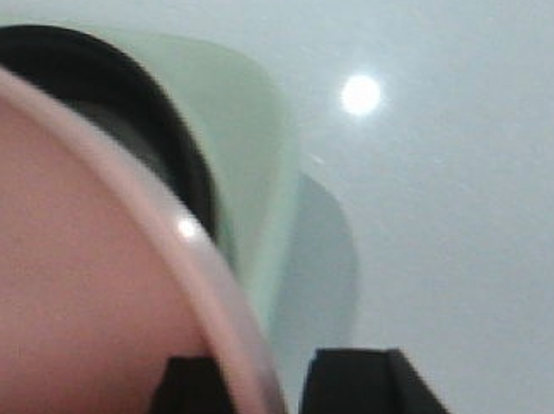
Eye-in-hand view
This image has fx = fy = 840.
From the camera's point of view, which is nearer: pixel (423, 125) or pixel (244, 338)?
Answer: pixel (244, 338)
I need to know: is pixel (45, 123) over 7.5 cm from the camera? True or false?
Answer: true
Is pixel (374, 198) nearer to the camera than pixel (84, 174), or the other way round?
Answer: pixel (84, 174)
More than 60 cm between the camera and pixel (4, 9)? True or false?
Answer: false
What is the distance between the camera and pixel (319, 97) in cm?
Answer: approx. 35.9 cm
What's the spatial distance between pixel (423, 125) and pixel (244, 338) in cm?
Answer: approx. 24.4 cm
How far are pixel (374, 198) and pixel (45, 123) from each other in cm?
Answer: approx. 22.6 cm
